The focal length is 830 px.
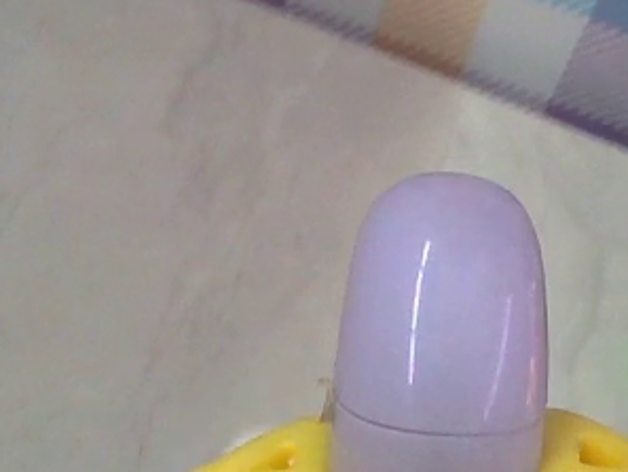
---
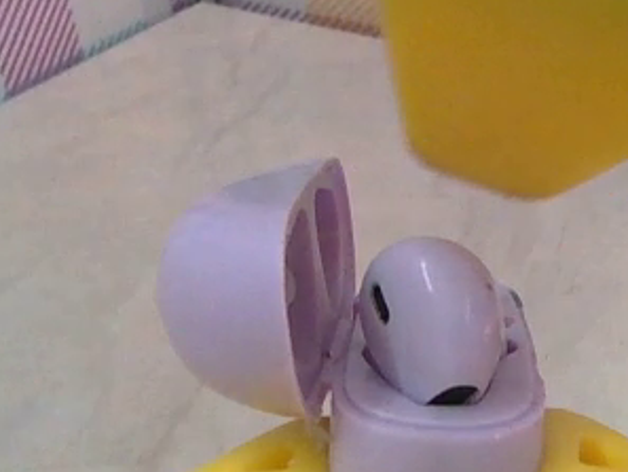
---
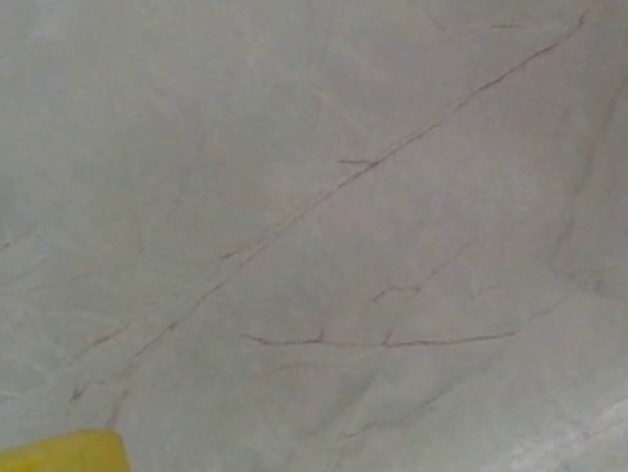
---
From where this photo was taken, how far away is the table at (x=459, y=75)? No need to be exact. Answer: about 183 millimeters
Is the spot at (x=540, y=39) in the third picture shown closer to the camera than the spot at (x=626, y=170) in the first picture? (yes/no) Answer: yes
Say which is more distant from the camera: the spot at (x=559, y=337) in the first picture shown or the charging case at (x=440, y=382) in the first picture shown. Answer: the spot at (x=559, y=337) in the first picture shown
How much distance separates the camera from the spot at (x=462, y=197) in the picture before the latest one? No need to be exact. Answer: about 543 millimeters
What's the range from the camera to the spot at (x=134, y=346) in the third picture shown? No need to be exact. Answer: about 178 millimeters
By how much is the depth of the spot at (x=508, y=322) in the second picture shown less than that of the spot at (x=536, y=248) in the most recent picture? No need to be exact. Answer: 104 millimeters
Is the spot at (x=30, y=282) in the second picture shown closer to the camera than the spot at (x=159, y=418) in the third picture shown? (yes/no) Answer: no
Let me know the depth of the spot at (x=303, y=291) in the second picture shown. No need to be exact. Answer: about 82 millimeters
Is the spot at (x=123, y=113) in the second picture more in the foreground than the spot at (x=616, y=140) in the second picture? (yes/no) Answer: no
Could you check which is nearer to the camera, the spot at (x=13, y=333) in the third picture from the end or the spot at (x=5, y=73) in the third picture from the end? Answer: the spot at (x=13, y=333) in the third picture from the end
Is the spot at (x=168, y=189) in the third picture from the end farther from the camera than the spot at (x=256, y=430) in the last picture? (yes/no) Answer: yes
